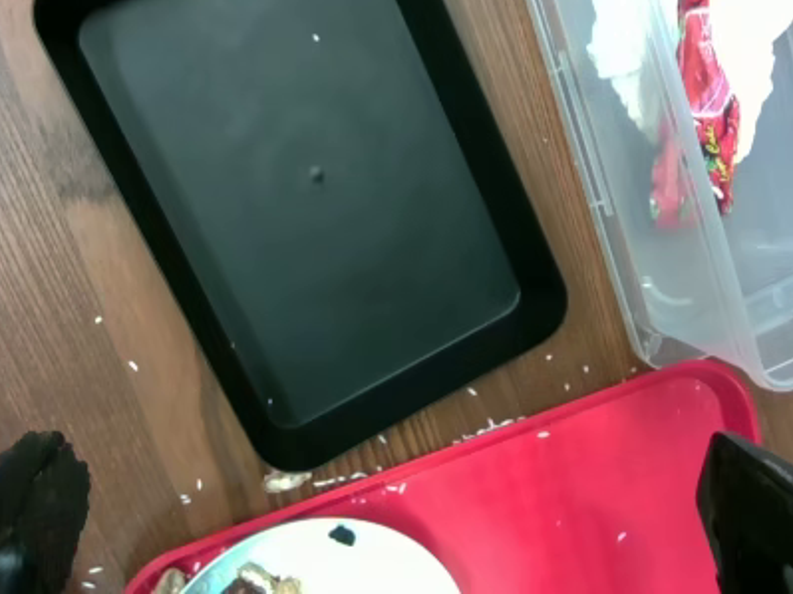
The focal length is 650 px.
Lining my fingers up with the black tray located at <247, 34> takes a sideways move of 7.7 cm to the left.
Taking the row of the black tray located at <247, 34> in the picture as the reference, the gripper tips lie below it.
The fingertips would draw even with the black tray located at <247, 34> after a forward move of 28.7 cm.
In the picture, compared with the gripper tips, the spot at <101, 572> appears lower.
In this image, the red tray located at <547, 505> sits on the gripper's right.
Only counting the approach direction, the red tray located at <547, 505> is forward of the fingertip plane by 21.6 cm.
